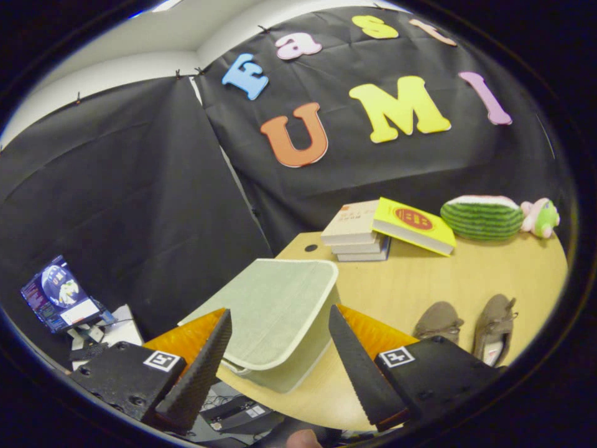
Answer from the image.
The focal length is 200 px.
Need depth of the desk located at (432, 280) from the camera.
416 millimetres

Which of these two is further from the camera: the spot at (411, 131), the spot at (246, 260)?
the spot at (246, 260)

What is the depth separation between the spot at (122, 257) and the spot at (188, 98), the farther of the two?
197 millimetres

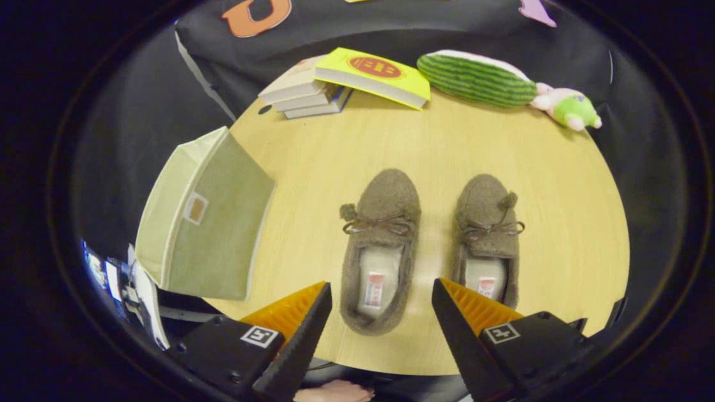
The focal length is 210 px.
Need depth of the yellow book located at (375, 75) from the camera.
395 millimetres

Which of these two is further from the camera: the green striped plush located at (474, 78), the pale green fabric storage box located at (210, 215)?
the green striped plush

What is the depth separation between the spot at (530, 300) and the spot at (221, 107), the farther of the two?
653 millimetres

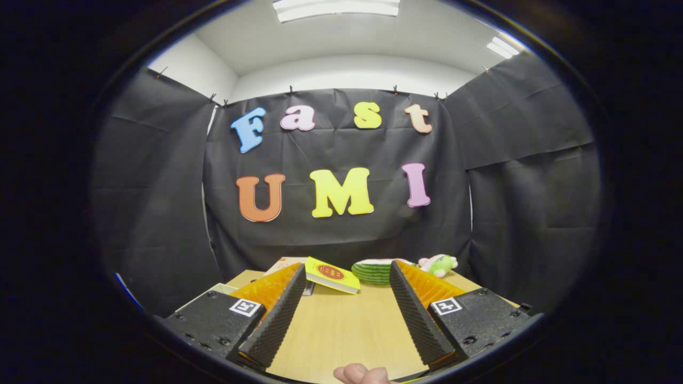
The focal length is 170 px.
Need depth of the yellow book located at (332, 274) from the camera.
667 millimetres

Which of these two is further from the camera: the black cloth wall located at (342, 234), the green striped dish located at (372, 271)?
the black cloth wall

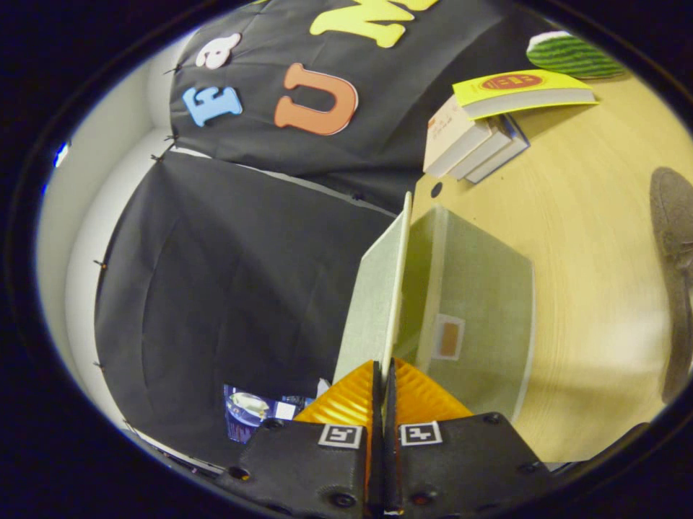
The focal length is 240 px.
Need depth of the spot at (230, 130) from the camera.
818 millimetres

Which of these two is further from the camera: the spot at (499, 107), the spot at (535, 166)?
the spot at (535, 166)

